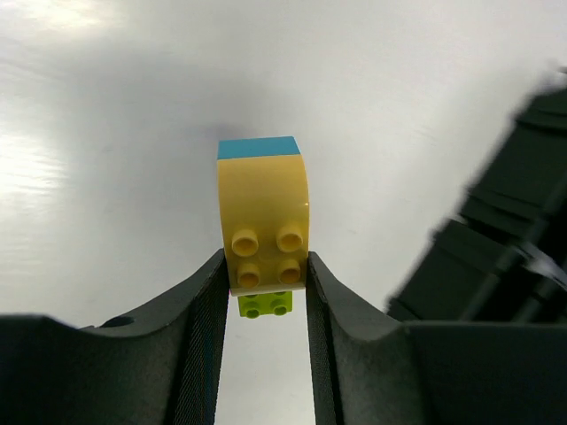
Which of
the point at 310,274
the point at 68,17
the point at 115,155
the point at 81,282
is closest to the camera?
the point at 310,274

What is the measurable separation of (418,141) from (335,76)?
0.365 ft

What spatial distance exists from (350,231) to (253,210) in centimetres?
21.5

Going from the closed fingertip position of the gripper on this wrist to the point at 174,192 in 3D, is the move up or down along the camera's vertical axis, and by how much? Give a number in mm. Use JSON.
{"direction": "up", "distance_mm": 33}

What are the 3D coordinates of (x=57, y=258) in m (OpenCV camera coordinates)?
(-0.146, 0.029, 0.222)

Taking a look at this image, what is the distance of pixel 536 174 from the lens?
12.86 inches

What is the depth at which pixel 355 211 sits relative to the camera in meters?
0.317

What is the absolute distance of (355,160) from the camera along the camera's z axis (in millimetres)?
294

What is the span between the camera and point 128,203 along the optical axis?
227mm

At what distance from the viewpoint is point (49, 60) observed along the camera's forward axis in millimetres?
181

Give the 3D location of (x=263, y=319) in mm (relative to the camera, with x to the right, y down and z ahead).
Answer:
(-17, 97, 321)

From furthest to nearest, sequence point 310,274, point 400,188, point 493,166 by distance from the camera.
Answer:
point 493,166 → point 400,188 → point 310,274

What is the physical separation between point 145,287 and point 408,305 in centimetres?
27.4

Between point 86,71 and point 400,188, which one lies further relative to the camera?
point 400,188

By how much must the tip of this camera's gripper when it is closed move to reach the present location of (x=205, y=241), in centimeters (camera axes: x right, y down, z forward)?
(-5.3, 0.2, 11.3)

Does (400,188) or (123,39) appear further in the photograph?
(400,188)

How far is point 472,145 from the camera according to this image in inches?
13.82

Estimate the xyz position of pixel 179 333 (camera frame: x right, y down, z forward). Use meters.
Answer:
(-0.022, 0.025, 0.074)

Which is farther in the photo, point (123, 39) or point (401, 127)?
point (401, 127)

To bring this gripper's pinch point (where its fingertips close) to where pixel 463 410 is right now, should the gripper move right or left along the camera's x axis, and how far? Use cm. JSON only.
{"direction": "right", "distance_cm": 2.2}

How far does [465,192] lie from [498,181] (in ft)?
0.109

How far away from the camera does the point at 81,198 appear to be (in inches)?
8.44

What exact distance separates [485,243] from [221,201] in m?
0.312

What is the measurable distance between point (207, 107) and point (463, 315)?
0.295 m

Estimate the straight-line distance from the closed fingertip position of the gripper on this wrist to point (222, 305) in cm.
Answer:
3.3

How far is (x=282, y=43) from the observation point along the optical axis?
0.229 meters

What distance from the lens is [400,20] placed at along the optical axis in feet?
0.852
